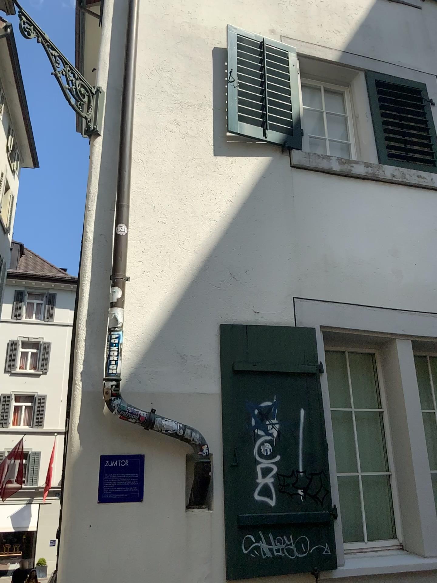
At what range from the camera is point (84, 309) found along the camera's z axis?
11.0ft

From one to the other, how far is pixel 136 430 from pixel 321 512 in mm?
1407

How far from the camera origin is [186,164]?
13.1ft

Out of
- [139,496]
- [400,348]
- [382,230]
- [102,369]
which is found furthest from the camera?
[382,230]

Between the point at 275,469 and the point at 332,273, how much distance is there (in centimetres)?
164

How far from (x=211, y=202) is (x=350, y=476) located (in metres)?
2.50

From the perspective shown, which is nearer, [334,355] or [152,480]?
[152,480]

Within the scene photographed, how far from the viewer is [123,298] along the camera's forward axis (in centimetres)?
345

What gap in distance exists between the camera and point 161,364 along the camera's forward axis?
341 centimetres

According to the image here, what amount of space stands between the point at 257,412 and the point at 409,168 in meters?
2.85

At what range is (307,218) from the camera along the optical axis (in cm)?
417

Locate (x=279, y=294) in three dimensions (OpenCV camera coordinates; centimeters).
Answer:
(48, 3, 386)

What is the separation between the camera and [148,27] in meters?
4.31

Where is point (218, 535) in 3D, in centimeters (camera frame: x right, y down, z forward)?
(-1, 157, 312)

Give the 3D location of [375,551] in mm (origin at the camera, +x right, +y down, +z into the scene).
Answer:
(1180, 1974, 3678)

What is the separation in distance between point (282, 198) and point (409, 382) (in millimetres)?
1855

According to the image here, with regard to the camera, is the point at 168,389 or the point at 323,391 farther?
the point at 323,391

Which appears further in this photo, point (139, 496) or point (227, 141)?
point (227, 141)

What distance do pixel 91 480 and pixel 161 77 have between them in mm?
3266

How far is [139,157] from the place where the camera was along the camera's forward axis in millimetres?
3895

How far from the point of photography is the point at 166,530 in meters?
3.05

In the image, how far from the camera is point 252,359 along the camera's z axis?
359 cm

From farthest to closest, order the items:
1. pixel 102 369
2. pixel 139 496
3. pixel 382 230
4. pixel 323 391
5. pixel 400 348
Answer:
1. pixel 382 230
2. pixel 400 348
3. pixel 323 391
4. pixel 102 369
5. pixel 139 496
